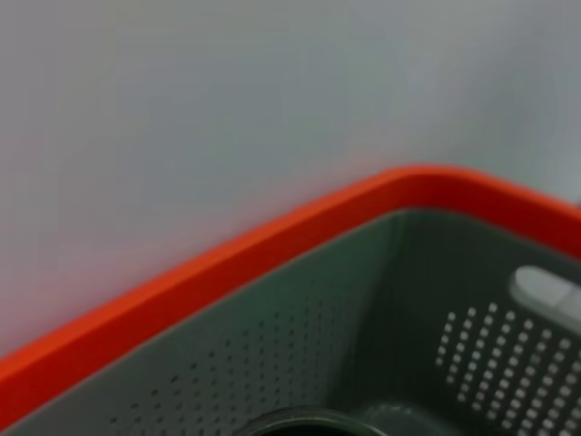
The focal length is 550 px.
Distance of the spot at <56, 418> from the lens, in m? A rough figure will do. Approx. 0.21 m
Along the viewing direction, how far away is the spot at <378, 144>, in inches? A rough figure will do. Approx. 12 in
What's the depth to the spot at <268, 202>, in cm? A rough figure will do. Approx. 26 cm
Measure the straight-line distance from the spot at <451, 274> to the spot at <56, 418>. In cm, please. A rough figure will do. Approx. 22 cm
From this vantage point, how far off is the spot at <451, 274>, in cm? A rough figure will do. Approx. 32 cm
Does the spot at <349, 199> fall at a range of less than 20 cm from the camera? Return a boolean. False
